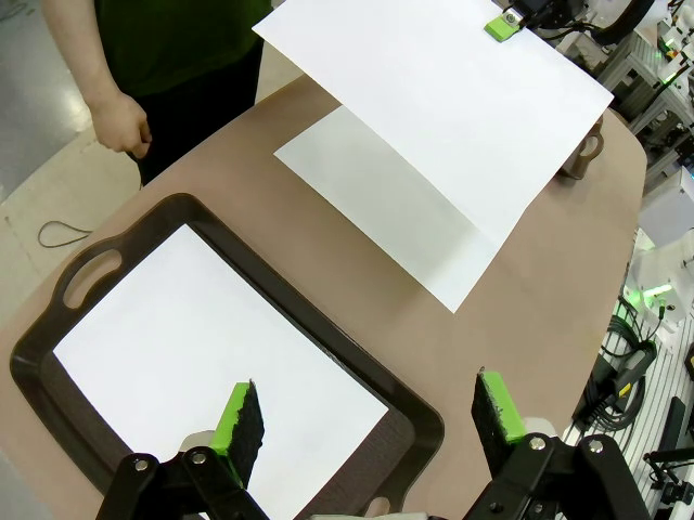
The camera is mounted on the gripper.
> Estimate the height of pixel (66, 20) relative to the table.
13.7 cm
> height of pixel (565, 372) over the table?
0.0 cm
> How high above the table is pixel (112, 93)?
3.5 cm
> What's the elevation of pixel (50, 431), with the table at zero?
1.6 cm
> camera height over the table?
40.2 cm
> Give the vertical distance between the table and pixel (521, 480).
32.2 cm
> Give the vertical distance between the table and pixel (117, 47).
6.1 cm
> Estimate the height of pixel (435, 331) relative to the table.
0.0 cm
